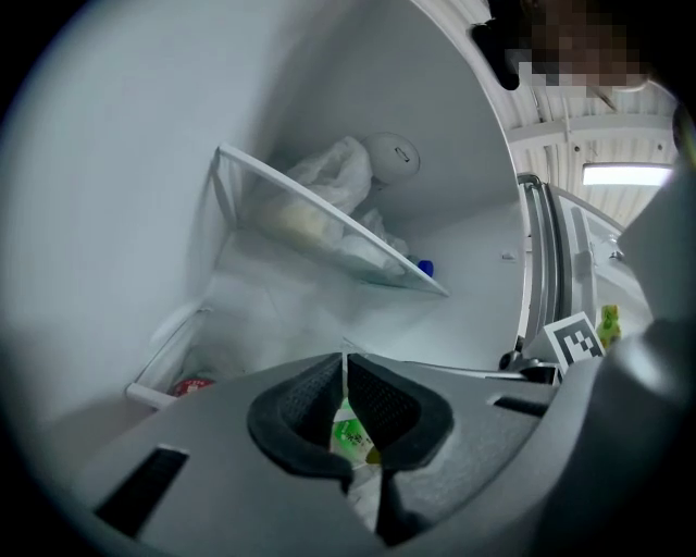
- farther item, pixel (252, 217) vs pixel (350, 333): pixel (350, 333)
- pixel (207, 181) z-depth: 4 inches
- estimated depth of pixel (322, 345): 18 inches
- true distance pixel (207, 181) to pixel (252, 217): 8 inches
- pixel (417, 330) depth from viewpoint: 14 inches
- distance pixel (463, 166) to pixel (261, 382): 16 inches
- camera-nearest of pixel (261, 382) and pixel (463, 166): pixel (261, 382)
